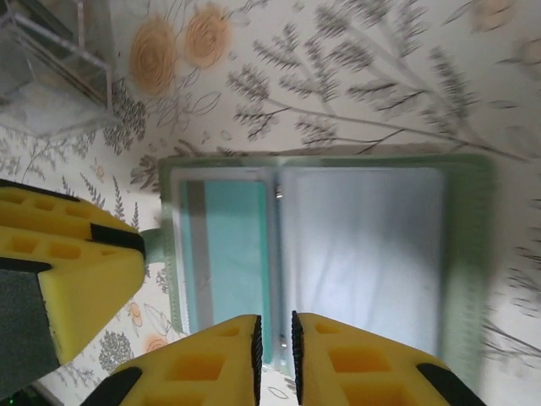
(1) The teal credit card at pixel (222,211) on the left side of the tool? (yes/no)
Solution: Yes
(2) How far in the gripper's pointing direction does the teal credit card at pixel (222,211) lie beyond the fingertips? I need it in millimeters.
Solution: Approx. 74 mm.
